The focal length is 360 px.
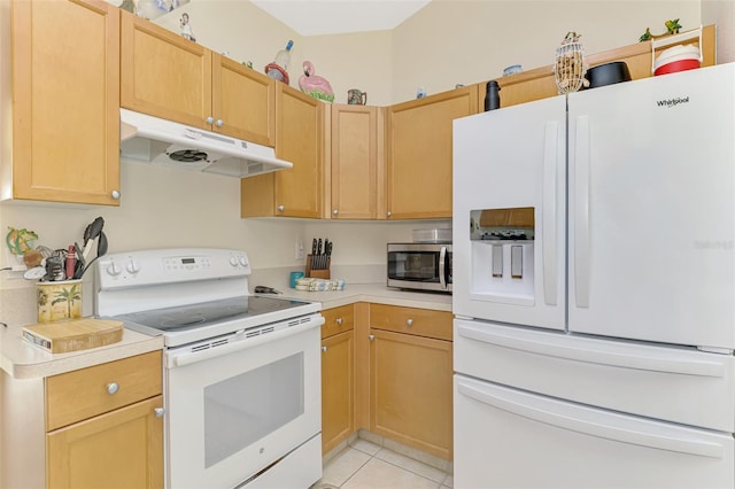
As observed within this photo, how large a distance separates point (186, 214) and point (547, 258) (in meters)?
1.76

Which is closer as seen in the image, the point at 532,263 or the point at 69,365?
the point at 69,365

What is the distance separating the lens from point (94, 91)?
1.31m

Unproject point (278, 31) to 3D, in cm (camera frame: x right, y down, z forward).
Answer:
(-62, -148, 251)

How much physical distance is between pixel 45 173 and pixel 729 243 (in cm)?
218

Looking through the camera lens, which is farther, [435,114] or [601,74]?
[435,114]

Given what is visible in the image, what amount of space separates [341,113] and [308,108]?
0.79ft

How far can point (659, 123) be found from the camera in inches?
46.3

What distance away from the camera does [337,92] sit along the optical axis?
9.15ft

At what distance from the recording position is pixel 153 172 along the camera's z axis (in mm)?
1789

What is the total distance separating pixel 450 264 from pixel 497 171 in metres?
0.69

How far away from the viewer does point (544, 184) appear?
1.36m

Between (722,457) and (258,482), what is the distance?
1.61m

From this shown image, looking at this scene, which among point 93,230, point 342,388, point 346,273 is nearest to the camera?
point 93,230

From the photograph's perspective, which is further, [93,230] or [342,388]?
[342,388]

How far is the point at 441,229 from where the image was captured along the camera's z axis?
2.19 m

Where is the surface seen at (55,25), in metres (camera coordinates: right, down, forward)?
(-1.05, -0.74, 1.22)

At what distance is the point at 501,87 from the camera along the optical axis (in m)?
1.90

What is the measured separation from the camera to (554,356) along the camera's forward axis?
4.42 ft

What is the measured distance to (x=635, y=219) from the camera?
47.6 inches

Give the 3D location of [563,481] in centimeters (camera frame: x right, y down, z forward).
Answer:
(73, 88, 134)

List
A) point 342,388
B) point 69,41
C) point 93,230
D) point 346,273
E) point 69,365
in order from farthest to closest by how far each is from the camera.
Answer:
point 346,273
point 342,388
point 93,230
point 69,41
point 69,365

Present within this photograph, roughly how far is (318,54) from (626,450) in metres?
2.92
